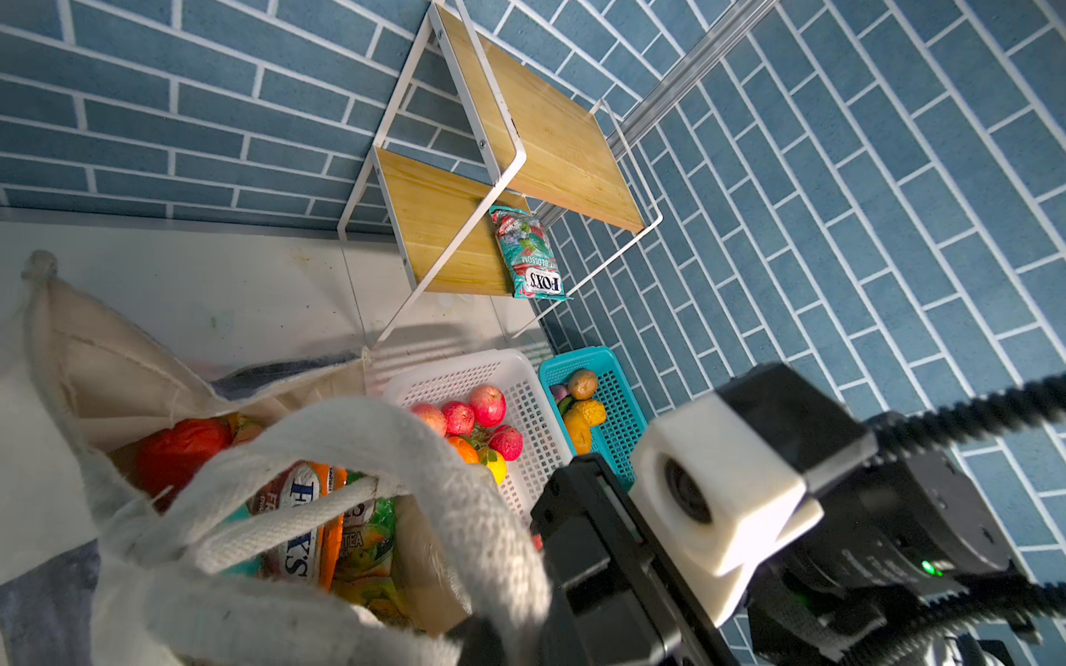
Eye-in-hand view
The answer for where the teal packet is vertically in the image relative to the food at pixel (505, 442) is up.
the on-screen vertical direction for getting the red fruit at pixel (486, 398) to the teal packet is up
